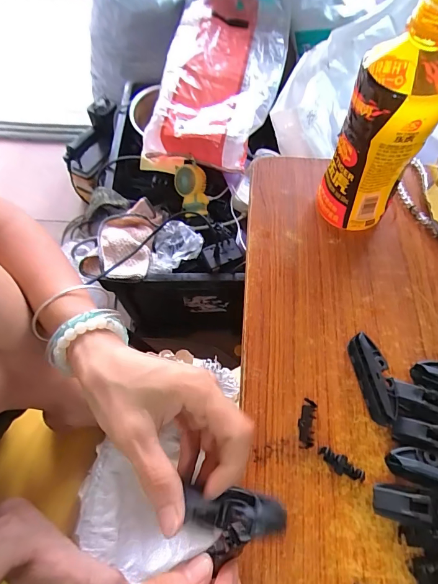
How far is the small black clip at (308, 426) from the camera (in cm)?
27.9
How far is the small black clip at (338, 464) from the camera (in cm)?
26.7
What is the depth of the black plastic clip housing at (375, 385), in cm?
29.1
